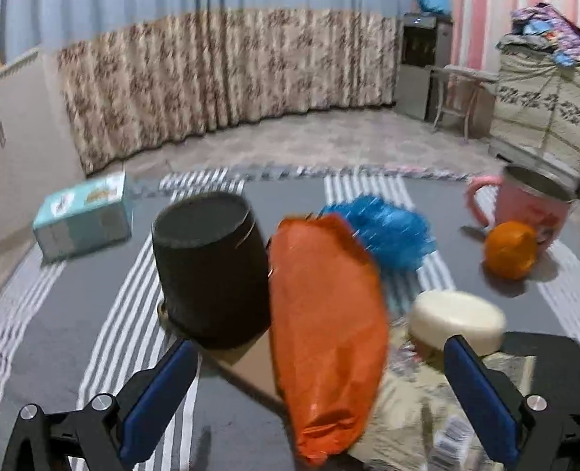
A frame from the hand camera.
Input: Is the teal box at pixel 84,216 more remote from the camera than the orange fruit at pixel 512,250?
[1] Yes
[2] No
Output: [1]
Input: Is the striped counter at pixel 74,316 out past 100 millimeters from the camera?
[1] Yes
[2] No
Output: [1]
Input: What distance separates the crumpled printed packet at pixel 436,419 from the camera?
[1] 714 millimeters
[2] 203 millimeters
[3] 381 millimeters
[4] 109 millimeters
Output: [4]
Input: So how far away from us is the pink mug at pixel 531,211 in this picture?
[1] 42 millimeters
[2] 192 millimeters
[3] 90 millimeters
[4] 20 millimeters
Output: [2]
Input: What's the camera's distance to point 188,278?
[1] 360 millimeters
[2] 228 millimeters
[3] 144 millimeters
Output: [3]
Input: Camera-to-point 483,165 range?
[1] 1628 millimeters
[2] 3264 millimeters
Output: [1]
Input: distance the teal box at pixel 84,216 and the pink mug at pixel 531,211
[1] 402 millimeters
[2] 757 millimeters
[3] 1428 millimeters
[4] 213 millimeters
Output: [1]
